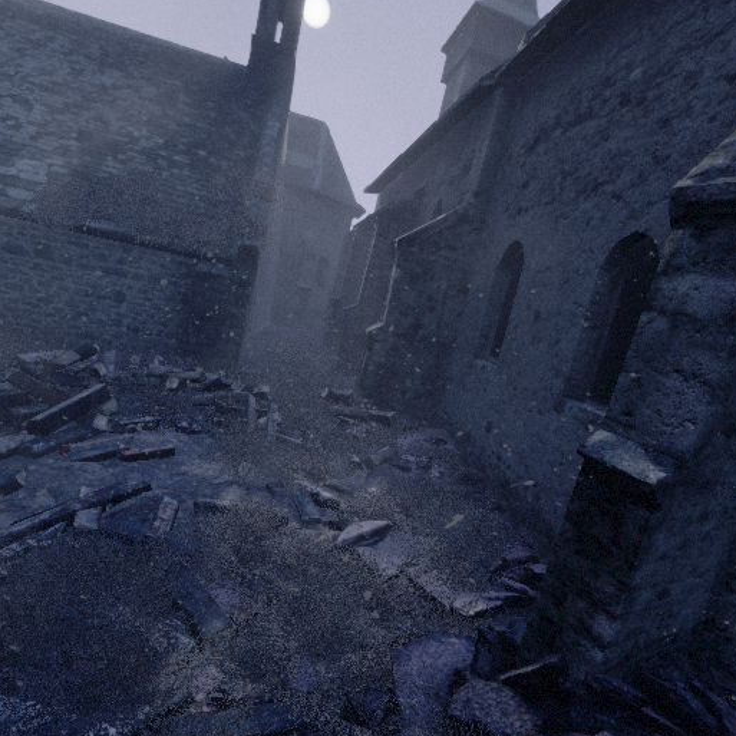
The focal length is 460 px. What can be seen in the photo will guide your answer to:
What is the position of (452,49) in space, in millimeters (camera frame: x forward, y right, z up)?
(22626, 4230, 15689)

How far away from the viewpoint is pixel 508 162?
8458 millimetres

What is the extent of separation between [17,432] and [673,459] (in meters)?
7.14

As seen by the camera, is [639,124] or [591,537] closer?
[591,537]

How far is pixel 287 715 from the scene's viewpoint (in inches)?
113

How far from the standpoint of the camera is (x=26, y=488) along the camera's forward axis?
512 centimetres

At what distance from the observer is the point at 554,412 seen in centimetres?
567

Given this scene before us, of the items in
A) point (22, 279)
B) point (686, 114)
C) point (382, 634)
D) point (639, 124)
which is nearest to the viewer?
point (382, 634)

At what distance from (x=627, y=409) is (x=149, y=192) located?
10962 millimetres

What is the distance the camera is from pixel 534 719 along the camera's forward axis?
2904 millimetres

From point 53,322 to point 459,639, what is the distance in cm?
1089

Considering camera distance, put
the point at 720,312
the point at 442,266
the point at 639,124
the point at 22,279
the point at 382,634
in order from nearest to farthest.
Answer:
the point at 720,312, the point at 382,634, the point at 639,124, the point at 442,266, the point at 22,279

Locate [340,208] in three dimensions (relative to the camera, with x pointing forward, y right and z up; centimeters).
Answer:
(2694, -151, 926)

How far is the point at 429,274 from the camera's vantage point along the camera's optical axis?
360 inches

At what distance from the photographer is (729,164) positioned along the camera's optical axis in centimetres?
292

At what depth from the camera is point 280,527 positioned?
492cm

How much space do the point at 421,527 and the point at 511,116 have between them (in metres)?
7.72

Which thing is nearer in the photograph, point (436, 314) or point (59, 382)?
point (59, 382)

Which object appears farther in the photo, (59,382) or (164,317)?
(164,317)

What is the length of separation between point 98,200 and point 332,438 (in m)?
7.24

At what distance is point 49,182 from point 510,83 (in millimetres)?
9554

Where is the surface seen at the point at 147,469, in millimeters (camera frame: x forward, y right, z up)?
(6026, -2820, -1311)

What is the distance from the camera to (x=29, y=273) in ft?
33.7
